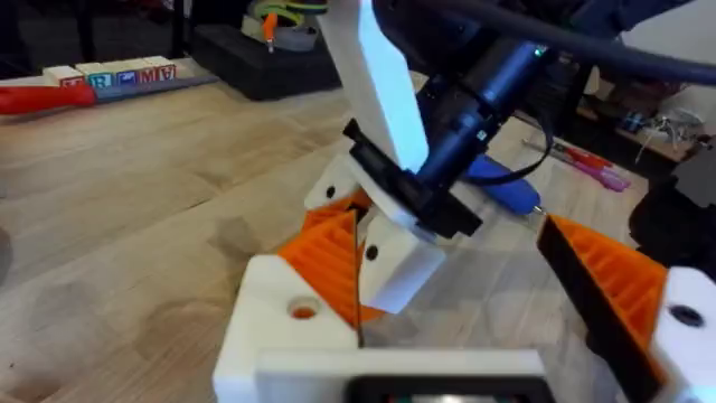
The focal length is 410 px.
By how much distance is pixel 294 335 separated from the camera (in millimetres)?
106

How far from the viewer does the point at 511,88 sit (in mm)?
241

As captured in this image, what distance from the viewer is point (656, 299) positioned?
117 mm

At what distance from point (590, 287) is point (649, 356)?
3.3 cm

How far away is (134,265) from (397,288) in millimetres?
220

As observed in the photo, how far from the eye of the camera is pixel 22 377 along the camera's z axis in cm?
24.7

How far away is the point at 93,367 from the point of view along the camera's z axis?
0.262m

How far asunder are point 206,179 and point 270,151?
4.11 inches

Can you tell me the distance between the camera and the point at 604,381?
14.53 inches

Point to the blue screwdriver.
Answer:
[506, 187]

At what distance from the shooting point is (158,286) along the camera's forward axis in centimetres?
32.3

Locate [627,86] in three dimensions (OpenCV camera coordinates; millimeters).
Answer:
(1109, -484, 1658)

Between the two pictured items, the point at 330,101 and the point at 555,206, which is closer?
the point at 555,206

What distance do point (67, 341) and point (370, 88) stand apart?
257 millimetres

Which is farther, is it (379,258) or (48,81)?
(48,81)

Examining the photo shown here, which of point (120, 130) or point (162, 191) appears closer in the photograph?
point (162, 191)

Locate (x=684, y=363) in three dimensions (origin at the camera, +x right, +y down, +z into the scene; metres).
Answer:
(0.077, 0.037, 0.095)

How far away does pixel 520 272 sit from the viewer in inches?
18.36
